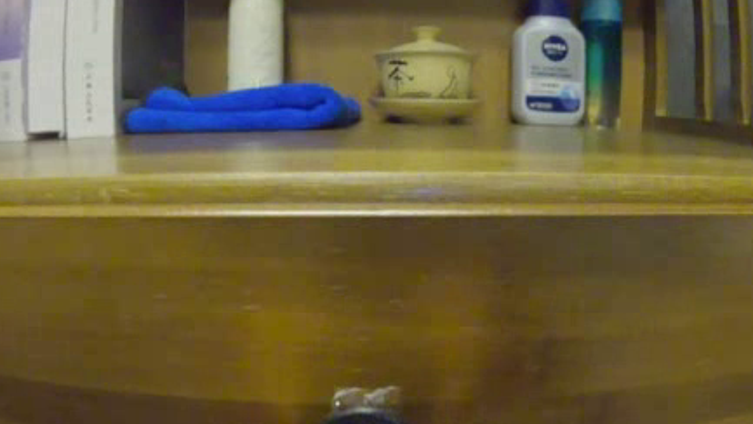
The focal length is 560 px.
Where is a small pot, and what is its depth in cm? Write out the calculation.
Location: (426, 65)
Endpoints: (378, 62), (472, 62)
Apparent size = 472 - 378 = 94 px
Actual size ≈ 6.9 cm
Depth = focal length · actual size / apparent size = 560 · 6.9 / 94 = 41.1 cm
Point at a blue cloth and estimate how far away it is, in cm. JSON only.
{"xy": [280, 105], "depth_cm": 33.2}
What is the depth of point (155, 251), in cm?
13.1
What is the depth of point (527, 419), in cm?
14.4
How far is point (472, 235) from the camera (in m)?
0.132
